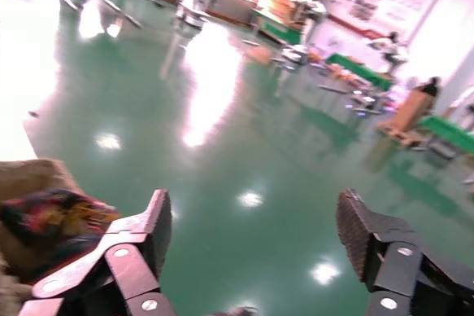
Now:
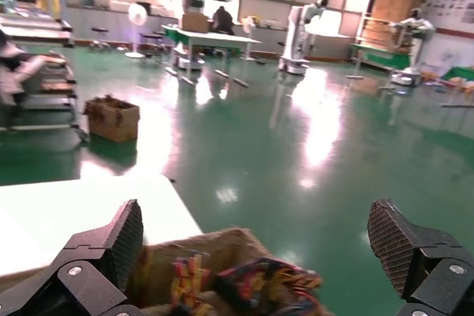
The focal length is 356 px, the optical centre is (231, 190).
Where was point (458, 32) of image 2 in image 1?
[344, 23]
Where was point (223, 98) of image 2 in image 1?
[113, 34]
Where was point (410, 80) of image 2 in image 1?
[299, 57]
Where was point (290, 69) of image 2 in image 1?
[189, 19]
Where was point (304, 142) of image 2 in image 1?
[190, 98]
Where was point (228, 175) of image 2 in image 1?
[106, 119]
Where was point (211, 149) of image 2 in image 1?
[88, 87]
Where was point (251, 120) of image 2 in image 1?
[139, 64]
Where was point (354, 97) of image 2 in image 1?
[247, 63]
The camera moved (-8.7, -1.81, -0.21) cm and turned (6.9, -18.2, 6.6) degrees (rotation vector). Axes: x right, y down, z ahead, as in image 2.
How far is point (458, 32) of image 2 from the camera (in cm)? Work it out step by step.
In image 1: (344, 23)
Lens distortion: small
Without the rotation = (344, 23) rotated by (-6.9, 18.2, -6.6) degrees = (455, 32)
Shift in x = 455 - 458 = -3 px, too small to triangulate
Depth by eye: about 698.3 cm
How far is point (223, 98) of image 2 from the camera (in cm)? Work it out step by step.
In image 1: (113, 34)
Lens distortion: small
Without the rotation = (113, 34) rotated by (-6.9, 18.2, -6.6) degrees = (219, 97)
Shift in x = 219 - 223 = -4 px, too small to triangulate
Depth by eye: about 479.3 cm
